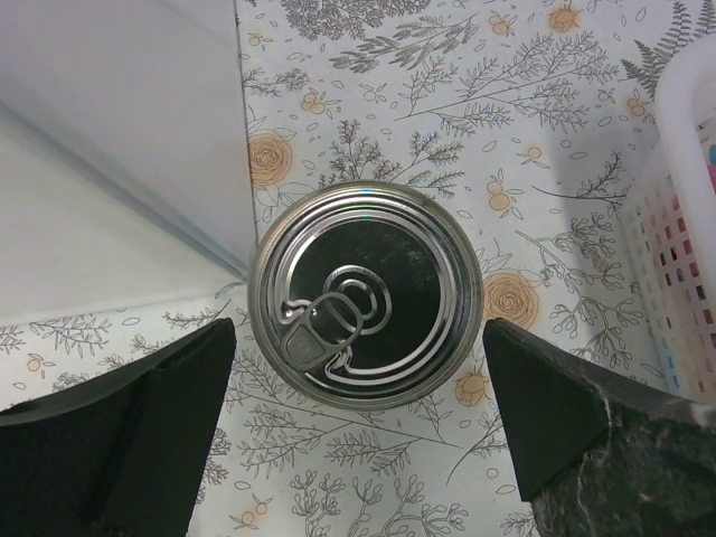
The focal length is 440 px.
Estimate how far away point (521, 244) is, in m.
0.27
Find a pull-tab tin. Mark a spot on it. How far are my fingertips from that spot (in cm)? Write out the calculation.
Where the fingertips would meet: at (359, 328), depth ≈ 14.9 cm
Pull-tab tin: at (366, 284), depth ≈ 15.9 cm
Ahead = object depth - fingertip depth = 15.9 - 14.9 = 1.0 cm
Right of the fingertips ≈ 0.2 cm
Down from the fingertips ≈ -1.5 cm
Distance = sqrt(ahead^2 + right^2 + down^2) = sqrt(1.0^2 + 0.2^2 + (-1.5)^2) = 1.8 cm
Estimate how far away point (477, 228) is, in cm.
27.7
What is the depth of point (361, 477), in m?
0.25
